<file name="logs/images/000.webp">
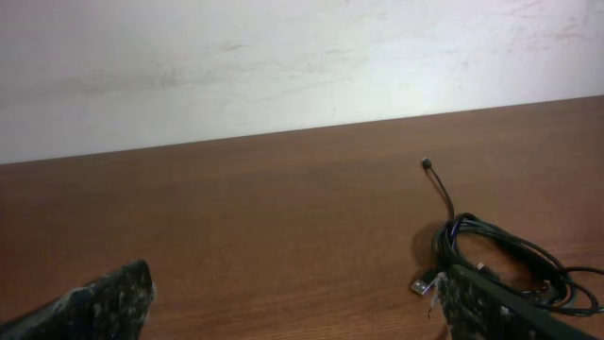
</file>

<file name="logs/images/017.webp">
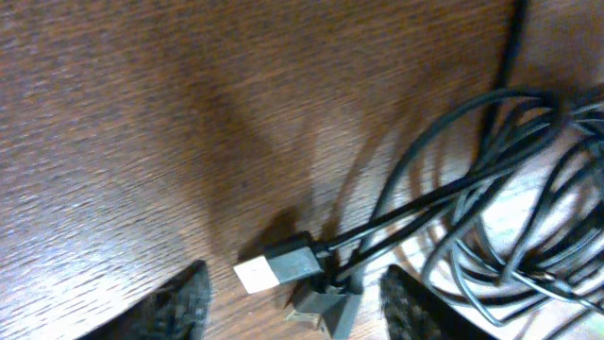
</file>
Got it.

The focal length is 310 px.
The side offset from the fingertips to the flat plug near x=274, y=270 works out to 0.9 cm left.
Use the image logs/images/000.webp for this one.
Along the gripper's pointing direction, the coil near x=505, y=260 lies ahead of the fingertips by 16.3 cm.
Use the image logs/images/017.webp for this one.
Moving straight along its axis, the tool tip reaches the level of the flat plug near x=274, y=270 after 0.9 cm.
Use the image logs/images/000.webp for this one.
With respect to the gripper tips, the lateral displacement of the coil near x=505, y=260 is 20.3 cm right.
